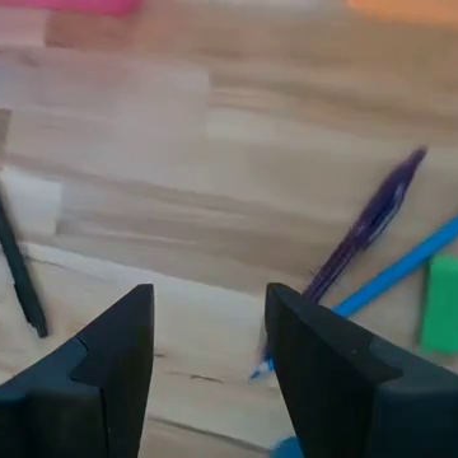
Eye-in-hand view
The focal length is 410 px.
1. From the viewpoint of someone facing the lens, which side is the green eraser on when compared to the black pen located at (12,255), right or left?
left
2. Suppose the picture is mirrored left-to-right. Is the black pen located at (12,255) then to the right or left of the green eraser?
right
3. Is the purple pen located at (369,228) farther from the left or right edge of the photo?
left
